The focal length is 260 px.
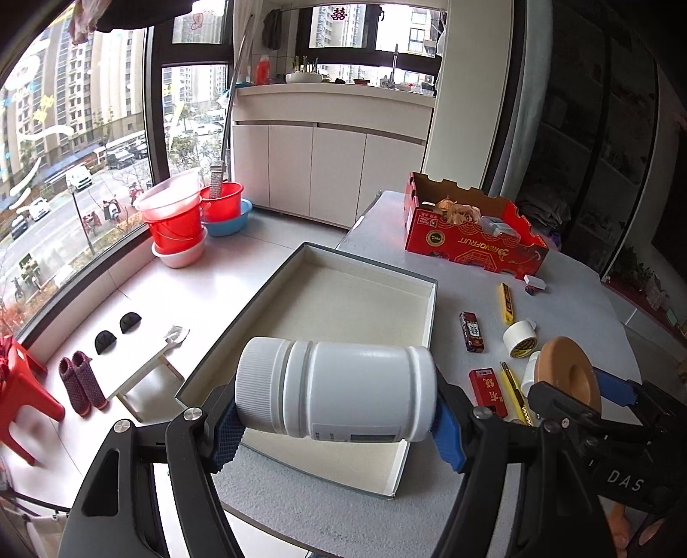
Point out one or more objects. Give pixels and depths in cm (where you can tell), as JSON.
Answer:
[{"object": "white plastic jar", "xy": [337, 393], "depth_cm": 8.2}, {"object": "disc", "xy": [567, 376]}, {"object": "shallow grey tray", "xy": [430, 318], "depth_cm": 30.3}]

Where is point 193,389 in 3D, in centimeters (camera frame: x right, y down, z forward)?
(-13.5, 9.1, 21.0)

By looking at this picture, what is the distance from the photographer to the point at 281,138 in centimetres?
124.1

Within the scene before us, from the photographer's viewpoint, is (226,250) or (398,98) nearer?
(398,98)

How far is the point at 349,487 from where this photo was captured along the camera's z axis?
6.32 inches

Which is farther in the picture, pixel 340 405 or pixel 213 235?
pixel 213 235

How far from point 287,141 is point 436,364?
1.37 meters

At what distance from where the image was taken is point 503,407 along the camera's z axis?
0.23 metres

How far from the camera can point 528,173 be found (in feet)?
3.30

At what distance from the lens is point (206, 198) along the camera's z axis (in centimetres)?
132.6

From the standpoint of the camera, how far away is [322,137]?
3.818 ft

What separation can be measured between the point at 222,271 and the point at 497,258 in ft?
3.82

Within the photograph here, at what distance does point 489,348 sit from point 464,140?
2.953 ft

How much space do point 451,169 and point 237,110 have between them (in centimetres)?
122.6

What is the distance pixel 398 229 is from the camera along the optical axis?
52.4 cm

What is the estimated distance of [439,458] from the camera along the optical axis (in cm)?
20.5

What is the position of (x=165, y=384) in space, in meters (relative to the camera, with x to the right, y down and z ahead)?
(-0.597, 0.318, 0.739)
